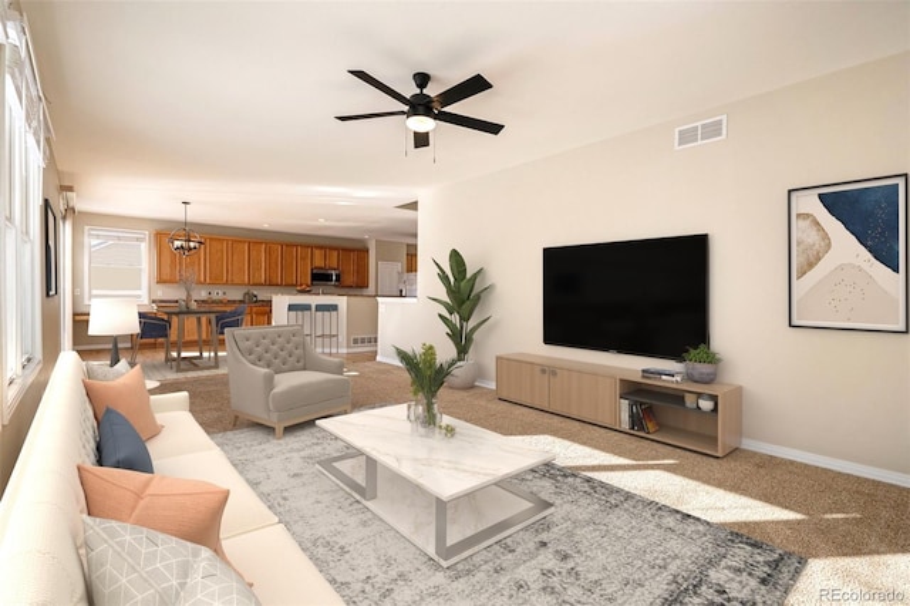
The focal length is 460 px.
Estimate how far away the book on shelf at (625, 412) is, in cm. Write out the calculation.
Opposite edges: (625, 398), (625, 429)
Actual size ~ 26.2 cm
Apparent size = 429 - 398 = 31 px
Depth = focal length * actual size / apparent size = 460 * 26.2 / 31 = 388.8 cm
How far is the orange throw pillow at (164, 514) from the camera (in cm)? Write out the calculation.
Opposite edges: (78, 474), (222, 521)
Actual size ~ 35.5 cm
Apparent size = sqrt((222 - 78)**2 + (521 - 474)**2) = 151 px
Depth = focal length * actual size / apparent size = 460 * 35.5 / 151 = 108.1 cm
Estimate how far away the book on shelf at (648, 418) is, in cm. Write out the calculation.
Opposite edges: (645, 403), (652, 434)
Actual size ~ 25.9 cm
Apparent size = sqrt((652 - 645)**2 + (434 - 403)**2) = 32 px
Depth = focal length * actual size / apparent size = 460 * 25.9 / 32 = 372.3 cm
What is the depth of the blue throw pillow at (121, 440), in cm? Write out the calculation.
Opposite edges: (112, 407), (112, 468)
Actual size ~ 21.7 cm
Apparent size = 468 - 407 = 61 px
Depth = focal length * actual size / apparent size = 460 * 21.7 / 61 = 163.6 cm
